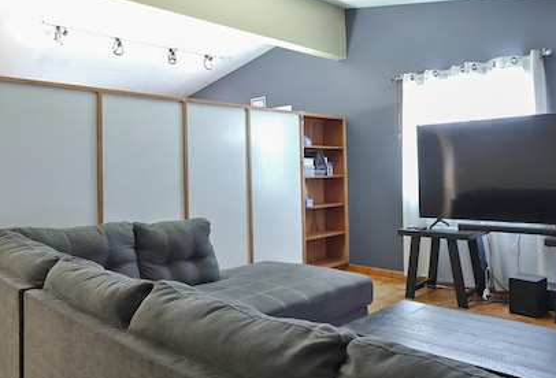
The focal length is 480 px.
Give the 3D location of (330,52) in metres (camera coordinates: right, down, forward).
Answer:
(0.56, -1.50, 5.28)

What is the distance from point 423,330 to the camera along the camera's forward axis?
2438 millimetres

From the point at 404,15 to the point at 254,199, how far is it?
8.22 ft

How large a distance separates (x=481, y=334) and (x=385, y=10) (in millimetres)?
3840

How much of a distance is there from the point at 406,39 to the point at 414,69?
333 mm

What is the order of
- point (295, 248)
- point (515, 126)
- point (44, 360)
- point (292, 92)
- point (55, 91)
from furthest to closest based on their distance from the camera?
1. point (292, 92)
2. point (295, 248)
3. point (515, 126)
4. point (55, 91)
5. point (44, 360)

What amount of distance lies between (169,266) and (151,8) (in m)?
1.92

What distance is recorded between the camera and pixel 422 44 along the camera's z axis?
16.5 feet

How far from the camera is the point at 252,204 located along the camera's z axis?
4.55 meters

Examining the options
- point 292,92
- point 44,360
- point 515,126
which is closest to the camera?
point 44,360

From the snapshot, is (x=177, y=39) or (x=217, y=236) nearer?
(x=217, y=236)

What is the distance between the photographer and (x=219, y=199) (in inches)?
166

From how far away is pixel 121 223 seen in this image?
2.75 meters

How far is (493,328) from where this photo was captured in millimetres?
2516

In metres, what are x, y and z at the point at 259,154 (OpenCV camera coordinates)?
(-0.19, -0.34, 4.63)

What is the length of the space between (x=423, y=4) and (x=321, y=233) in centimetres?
265

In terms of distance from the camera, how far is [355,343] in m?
0.90

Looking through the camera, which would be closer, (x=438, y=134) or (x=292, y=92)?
(x=438, y=134)

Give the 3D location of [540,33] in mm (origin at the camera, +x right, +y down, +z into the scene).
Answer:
(2220, -1342, 4349)

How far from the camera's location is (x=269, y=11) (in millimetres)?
4419

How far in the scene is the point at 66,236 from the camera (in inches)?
95.9

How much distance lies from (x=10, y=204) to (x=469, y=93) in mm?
4067

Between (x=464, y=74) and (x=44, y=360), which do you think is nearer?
(x=44, y=360)
